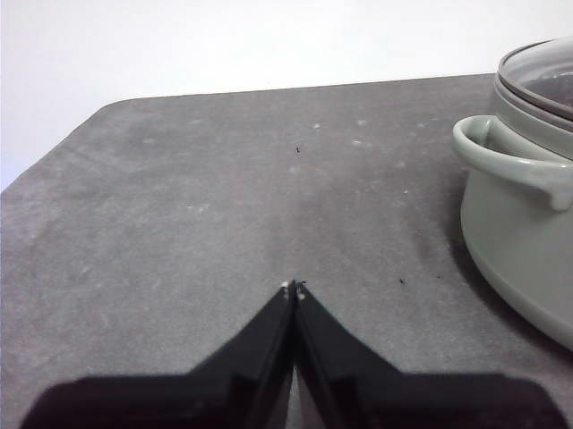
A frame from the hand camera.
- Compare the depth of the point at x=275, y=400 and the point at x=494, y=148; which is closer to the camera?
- The point at x=275, y=400.
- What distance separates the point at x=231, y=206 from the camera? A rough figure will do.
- 41 centimetres.
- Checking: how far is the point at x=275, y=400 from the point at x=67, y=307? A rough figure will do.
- 27 centimetres.
